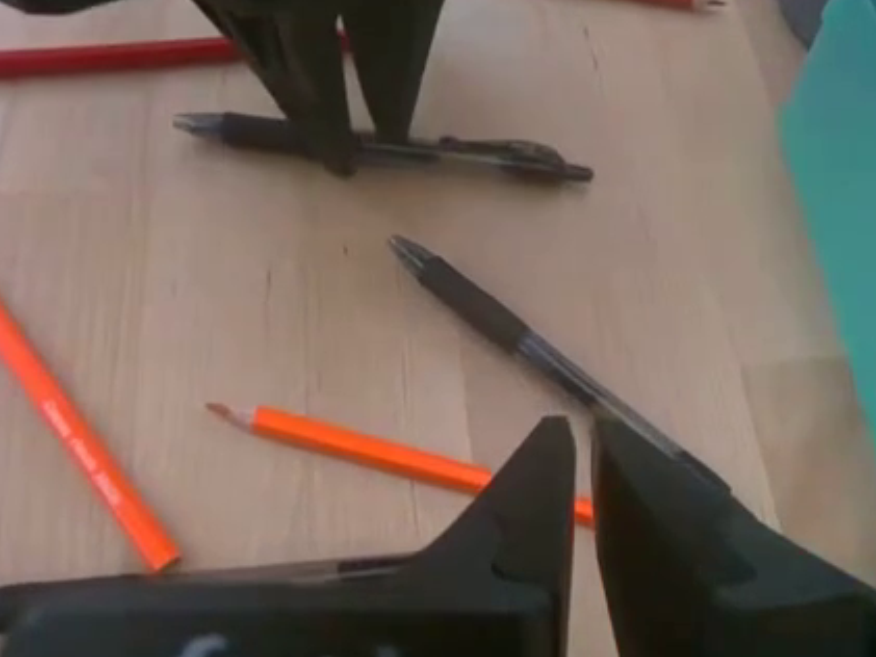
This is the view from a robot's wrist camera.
Find: distance between gripper tips and the orange pencil located at [388, 452]. Reply in plain English. Measured at the fingertips, my distance to the orange pencil located at [388, 452] is 102 mm.
